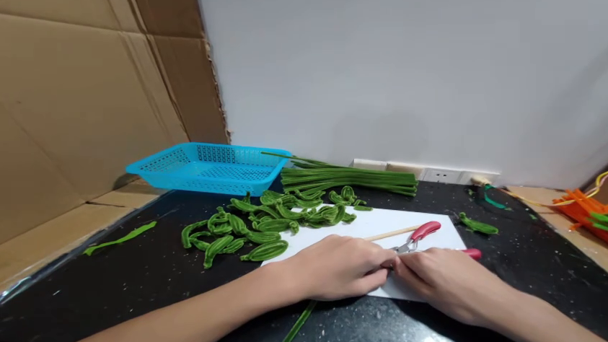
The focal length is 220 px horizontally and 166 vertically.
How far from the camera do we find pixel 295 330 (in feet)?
0.70

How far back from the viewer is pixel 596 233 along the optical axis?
1.022 feet

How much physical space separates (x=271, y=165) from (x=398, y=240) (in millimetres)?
373

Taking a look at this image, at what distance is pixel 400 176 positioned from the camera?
48.0cm

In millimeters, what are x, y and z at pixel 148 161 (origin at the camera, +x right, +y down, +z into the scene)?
(-324, -22, 528)

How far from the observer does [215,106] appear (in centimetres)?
54.8

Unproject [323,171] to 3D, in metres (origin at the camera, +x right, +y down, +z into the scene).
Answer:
(0.046, 0.004, 0.496)

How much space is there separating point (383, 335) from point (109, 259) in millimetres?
372

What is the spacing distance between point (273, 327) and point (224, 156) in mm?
500

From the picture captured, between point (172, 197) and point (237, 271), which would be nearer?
point (237, 271)

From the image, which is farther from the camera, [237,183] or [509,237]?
[237,183]

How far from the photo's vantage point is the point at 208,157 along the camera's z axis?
2.044 ft

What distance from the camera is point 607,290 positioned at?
23.0cm

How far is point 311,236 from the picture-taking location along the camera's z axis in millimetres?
356

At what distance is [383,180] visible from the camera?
48.1 cm

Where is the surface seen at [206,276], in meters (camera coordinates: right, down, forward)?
(-0.123, 0.180, 0.290)

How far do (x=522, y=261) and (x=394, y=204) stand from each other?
8.72 inches

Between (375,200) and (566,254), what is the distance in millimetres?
320

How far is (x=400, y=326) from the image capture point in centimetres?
20.8

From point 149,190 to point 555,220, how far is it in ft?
2.65
